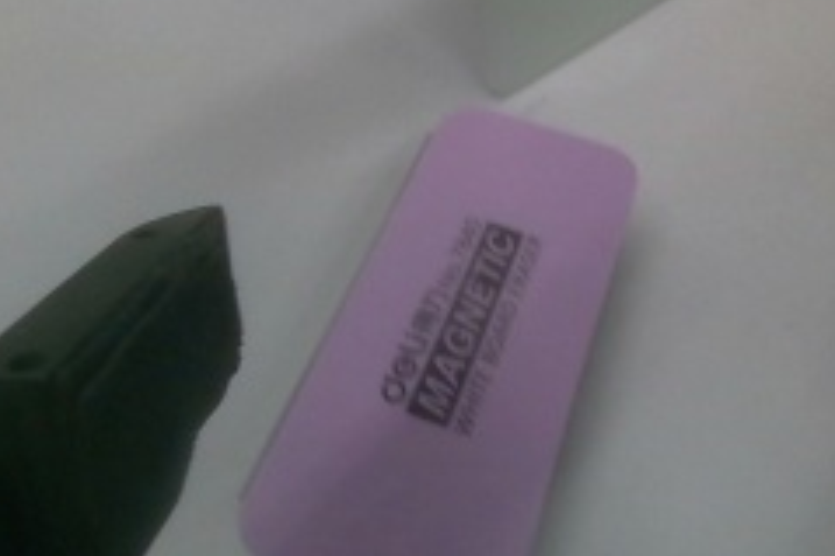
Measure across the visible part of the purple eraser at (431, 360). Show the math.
True size: about 5.0 cm
Opposite edges: (328, 331), (570, 401)
Apparent size = sqrt((570 - 328)^2 + (401 - 331)^2) = 252 px
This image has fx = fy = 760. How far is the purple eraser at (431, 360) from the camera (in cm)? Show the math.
Depth = focal length * true size / apparent size = 760 * 5.0 / 252 = 15.1 cm
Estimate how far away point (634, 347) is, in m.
0.186
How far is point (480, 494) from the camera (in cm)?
13.8
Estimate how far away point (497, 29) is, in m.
0.214
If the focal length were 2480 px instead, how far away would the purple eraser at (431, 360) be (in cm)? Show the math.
Depth = focal length * true size / apparent size = 2480 * 5.0 / 252 = 49.2 cm
